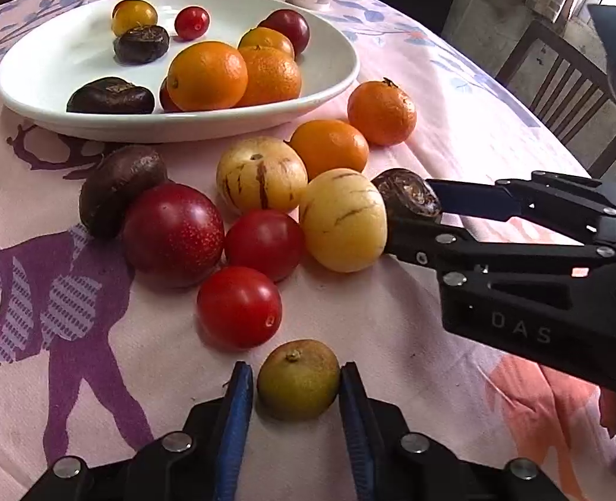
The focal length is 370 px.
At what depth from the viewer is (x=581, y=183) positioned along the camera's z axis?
152 mm

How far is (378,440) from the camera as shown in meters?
0.077

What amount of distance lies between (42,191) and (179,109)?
80 mm

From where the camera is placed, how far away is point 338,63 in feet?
0.790

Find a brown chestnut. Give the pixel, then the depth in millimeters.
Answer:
[120,188], 119 millimeters

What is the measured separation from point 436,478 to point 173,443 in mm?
58

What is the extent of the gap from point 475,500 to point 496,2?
1.702 metres

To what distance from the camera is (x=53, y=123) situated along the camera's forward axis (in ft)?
0.437

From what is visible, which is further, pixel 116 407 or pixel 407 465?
pixel 116 407

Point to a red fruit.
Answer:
(166, 99)

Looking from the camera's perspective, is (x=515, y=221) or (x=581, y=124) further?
(x=581, y=124)

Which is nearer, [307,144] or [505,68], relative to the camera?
[307,144]

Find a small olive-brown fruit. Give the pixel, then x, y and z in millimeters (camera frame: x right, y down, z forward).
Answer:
(297,380), at (-3, 39, 106)

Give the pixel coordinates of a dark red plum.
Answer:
(172, 234)

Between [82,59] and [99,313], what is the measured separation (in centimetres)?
21.8

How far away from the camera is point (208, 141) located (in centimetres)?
19.0

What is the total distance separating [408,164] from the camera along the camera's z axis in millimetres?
227

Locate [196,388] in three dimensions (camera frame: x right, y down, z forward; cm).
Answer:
(-3.9, 4.7, 11.7)

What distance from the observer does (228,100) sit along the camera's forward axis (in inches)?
5.88

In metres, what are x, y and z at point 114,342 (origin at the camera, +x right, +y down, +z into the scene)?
(-0.071, 0.033, 0.118)

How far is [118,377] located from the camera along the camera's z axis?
0.111 m
